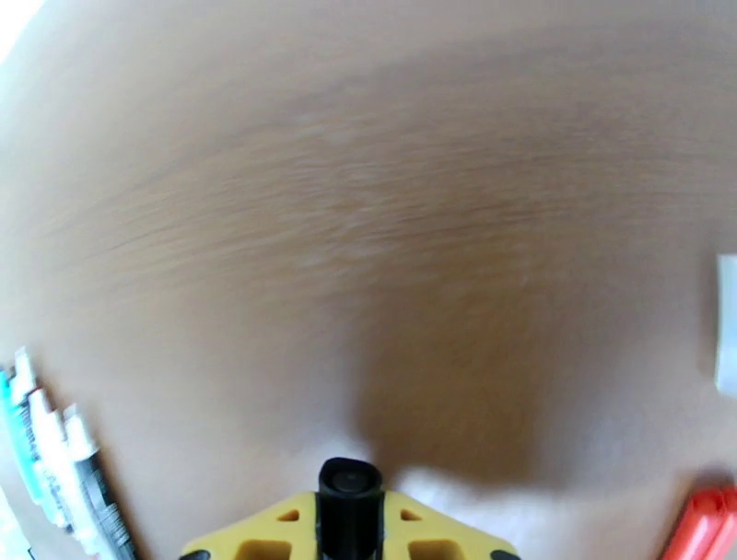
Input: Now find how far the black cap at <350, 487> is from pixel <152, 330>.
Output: 9.4 cm
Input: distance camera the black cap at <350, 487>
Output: 8.1 cm
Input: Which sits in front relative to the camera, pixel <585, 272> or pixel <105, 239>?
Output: pixel <585, 272>
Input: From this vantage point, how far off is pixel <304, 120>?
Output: 9.8 cm
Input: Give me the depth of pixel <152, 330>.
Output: 12.9 cm
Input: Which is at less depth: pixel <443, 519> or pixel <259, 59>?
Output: pixel <443, 519>
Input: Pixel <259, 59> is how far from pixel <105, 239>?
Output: 9.4 cm
